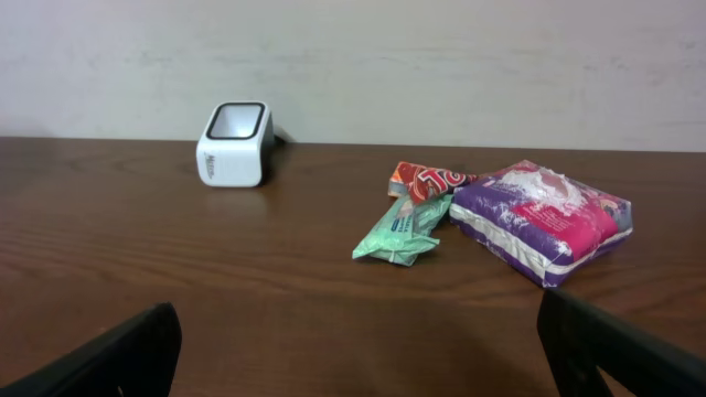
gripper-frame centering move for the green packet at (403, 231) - Right: 5.0 cm, then down: 10.2 cm
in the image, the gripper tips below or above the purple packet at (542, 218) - Below
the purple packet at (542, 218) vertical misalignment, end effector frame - Down: 8.2 cm
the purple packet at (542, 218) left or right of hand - Right
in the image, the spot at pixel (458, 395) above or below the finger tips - Below
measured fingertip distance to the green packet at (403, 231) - 25.6 cm
